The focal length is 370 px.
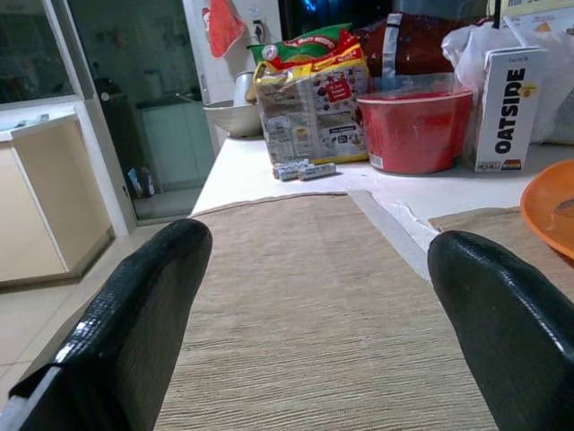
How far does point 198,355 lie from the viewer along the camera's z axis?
0.179 meters

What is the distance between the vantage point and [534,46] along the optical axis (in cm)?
34.1

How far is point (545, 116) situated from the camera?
38.5 centimetres

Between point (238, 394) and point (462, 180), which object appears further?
point (462, 180)

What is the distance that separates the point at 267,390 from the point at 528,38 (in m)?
0.388

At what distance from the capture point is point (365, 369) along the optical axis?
15.9 centimetres

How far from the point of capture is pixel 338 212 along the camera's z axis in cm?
32.6

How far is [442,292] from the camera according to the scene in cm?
9.5

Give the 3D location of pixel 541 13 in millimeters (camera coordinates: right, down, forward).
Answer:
(274, -218, 390)

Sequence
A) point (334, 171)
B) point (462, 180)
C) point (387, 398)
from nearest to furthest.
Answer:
point (387, 398) < point (462, 180) < point (334, 171)

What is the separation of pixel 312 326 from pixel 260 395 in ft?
0.158

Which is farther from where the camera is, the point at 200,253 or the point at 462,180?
the point at 462,180

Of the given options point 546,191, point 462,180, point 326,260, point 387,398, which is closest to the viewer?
point 387,398

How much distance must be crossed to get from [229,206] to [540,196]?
274 mm

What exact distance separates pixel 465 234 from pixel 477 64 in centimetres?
31.9

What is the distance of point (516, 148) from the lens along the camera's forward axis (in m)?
0.355

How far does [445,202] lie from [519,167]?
0.361ft

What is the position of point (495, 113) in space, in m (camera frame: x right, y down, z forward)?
(0.198, -0.097, 0.345)

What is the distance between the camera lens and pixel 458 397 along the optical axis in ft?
0.463

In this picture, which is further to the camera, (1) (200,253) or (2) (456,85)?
(2) (456,85)

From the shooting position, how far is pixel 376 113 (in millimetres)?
384

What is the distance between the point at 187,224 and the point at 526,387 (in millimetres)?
81

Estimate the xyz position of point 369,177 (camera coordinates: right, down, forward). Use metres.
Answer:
(0.091, -0.042, 0.412)
